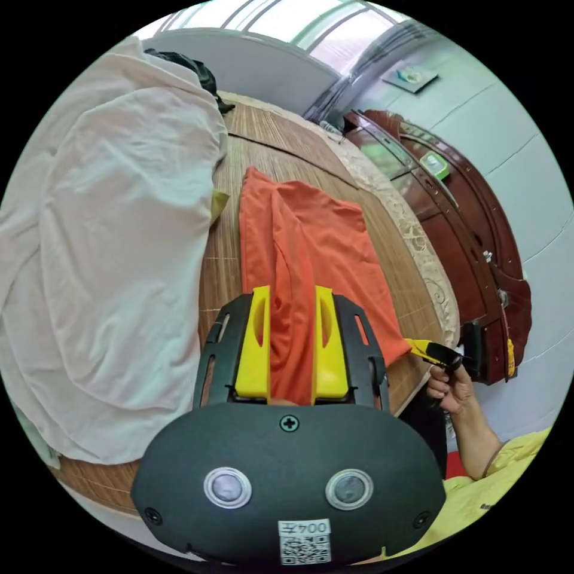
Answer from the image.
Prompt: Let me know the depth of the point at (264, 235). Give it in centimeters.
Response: 23.9 cm

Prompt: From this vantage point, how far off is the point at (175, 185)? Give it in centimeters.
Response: 14.1 cm

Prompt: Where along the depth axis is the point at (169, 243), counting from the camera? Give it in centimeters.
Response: 14.2 cm

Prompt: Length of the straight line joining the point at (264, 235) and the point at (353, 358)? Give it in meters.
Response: 0.211 m

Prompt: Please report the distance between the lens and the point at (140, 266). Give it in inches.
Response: 4.7 in

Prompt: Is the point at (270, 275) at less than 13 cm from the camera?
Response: Nope

